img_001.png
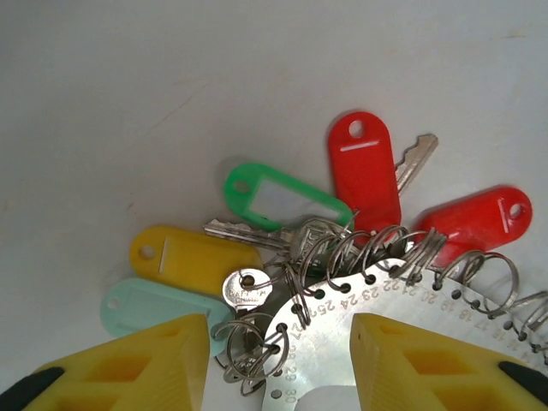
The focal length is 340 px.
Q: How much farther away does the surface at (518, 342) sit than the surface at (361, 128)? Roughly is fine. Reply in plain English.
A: The additional distance from the camera to the surface at (518, 342), beyond the surface at (361, 128), is 2cm.
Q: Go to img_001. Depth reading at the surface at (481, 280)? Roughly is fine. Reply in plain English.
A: From the lens, the surface at (481, 280) is about 14cm away.
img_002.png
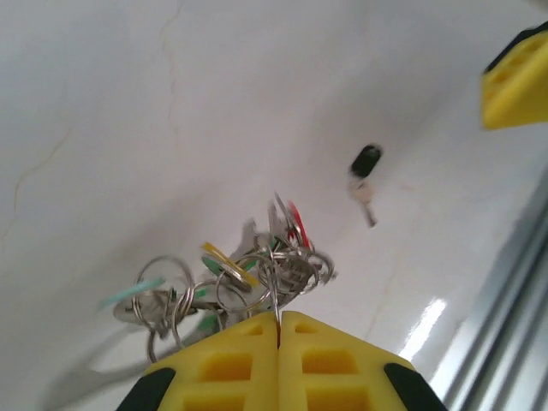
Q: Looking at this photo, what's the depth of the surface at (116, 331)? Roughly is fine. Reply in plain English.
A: The camera depth at the surface at (116, 331) is 28cm.
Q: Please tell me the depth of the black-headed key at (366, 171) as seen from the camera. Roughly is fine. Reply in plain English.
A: The camera is separated from the black-headed key at (366, 171) by 36cm.
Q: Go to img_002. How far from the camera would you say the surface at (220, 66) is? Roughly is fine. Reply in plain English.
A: Seen from the camera, the surface at (220, 66) lies at a depth of 40cm.
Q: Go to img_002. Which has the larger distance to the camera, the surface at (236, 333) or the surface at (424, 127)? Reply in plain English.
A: Ranking the surface at (236, 333) and the surface at (424, 127) by depth, the farther comes out as the surface at (424, 127).
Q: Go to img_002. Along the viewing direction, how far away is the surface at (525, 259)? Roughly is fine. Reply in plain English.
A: Seen from the camera, the surface at (525, 259) lies at a depth of 36cm.
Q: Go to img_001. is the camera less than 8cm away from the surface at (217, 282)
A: No
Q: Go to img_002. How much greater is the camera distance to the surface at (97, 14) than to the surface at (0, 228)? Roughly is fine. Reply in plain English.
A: Subtracting the depth of the surface at (0, 228) from that of the surface at (97, 14) gives 11cm.
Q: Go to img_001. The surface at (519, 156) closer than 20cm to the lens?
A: Yes
